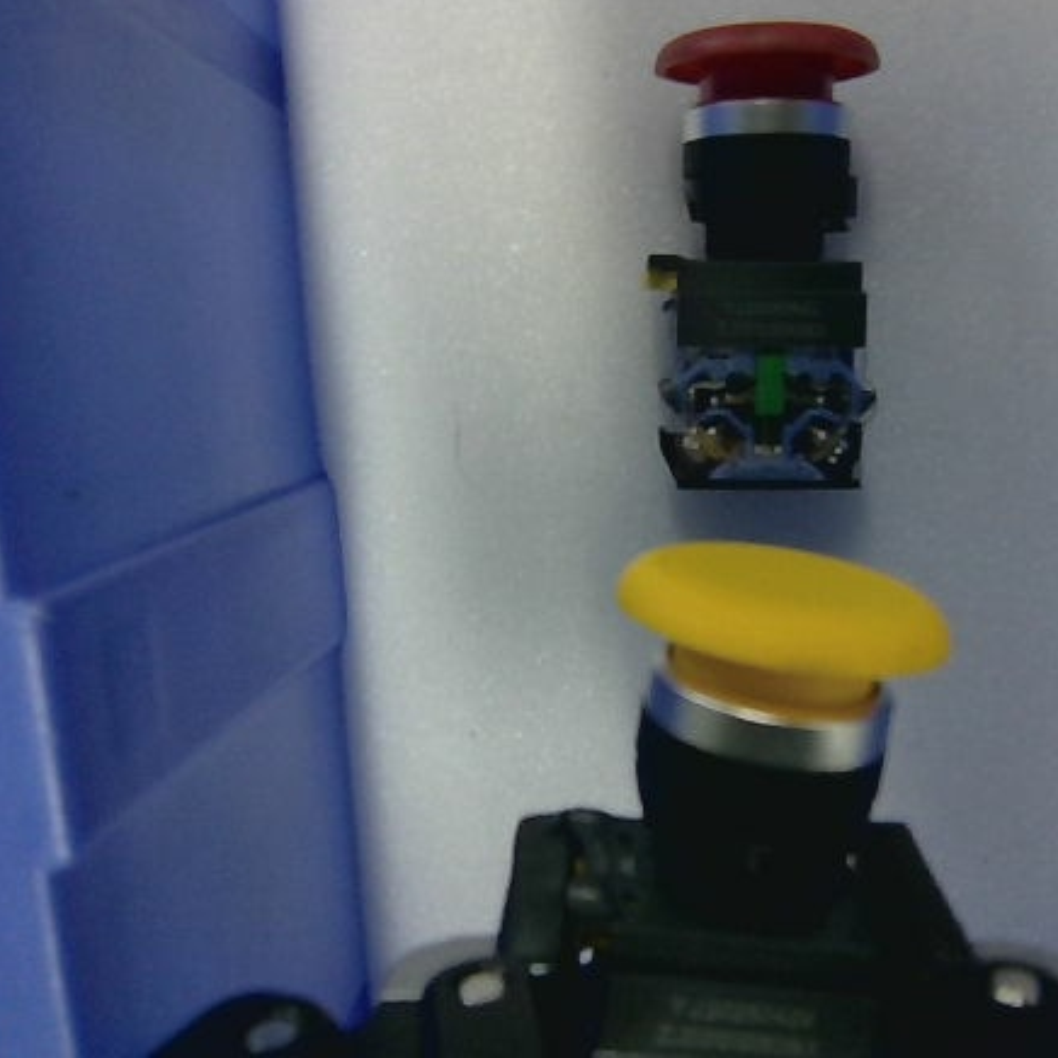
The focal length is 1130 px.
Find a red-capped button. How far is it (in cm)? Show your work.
Pixel: (743, 61)
Edges: (656, 66), (876, 57)
Apparent size = sqrt((876 - 656)^2 + (66 - 57)^2) = 220 px
Physical size ≈ 3.7 cm
Depth = focal length * physical size / apparent size = 1130 * 3.7 / 220 = 19.0 cm
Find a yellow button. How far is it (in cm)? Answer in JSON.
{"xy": [780, 627], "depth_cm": 13.4}
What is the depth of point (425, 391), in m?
0.22
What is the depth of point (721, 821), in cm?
13.0
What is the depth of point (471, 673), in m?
0.23
